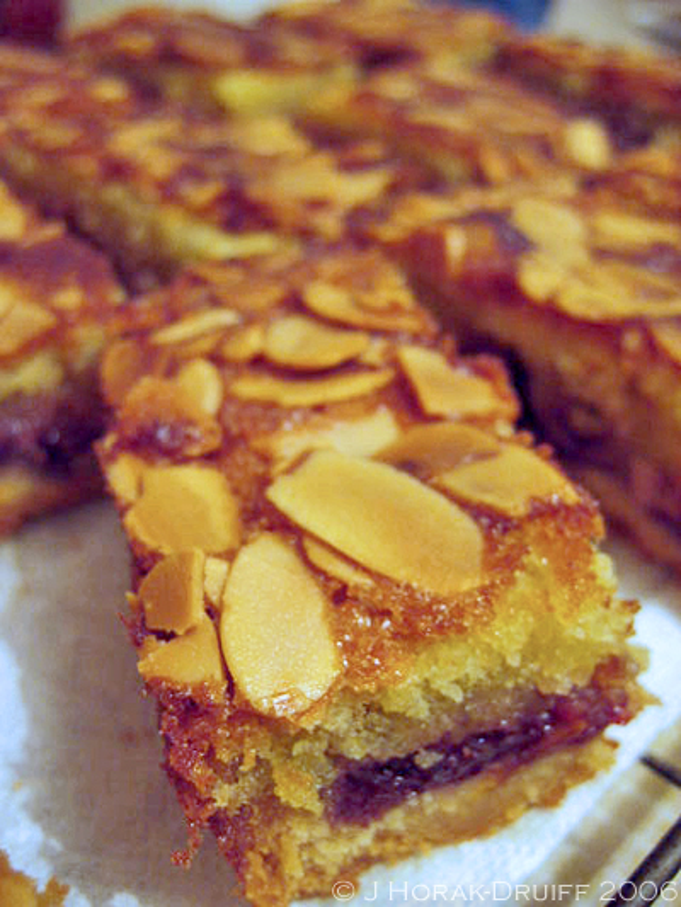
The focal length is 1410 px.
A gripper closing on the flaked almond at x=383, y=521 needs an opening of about 1 cm.
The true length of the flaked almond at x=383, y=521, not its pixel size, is 2 cm.
